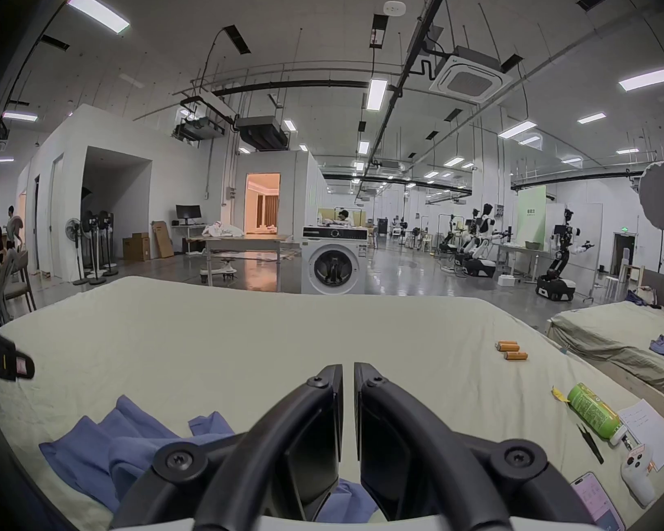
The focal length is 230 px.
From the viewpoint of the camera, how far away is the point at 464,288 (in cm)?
330.7

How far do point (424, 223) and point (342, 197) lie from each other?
10.247 ft

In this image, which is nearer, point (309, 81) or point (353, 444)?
point (353, 444)

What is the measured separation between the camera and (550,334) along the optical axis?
0.991m

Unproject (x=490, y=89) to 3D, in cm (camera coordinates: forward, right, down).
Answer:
(231.3, 238.8, -277.4)

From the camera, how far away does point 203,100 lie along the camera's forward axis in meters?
3.699

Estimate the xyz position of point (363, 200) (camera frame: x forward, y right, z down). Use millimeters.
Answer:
(8015, 1093, -2320)

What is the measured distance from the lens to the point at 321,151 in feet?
28.096

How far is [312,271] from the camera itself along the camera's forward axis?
2.114m

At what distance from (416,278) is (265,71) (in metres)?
5.603

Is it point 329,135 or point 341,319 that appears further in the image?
point 329,135

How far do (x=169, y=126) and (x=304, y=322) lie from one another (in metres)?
7.821

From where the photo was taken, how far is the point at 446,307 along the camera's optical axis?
88.0 cm

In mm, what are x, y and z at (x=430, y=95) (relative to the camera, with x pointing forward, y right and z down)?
(5431, 2918, -5289)

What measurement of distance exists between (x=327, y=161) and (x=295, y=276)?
21.144 feet

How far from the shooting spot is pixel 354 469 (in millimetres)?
238

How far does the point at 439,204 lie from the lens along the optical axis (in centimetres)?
759.2

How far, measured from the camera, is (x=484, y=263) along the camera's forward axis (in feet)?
13.281

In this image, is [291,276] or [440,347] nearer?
[440,347]

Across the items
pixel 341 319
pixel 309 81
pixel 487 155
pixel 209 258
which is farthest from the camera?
pixel 487 155

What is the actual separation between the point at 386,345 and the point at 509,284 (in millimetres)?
4201

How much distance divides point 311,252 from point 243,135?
5.216 meters

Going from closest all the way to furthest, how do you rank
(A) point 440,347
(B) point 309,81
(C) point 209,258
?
(A) point 440,347
(C) point 209,258
(B) point 309,81
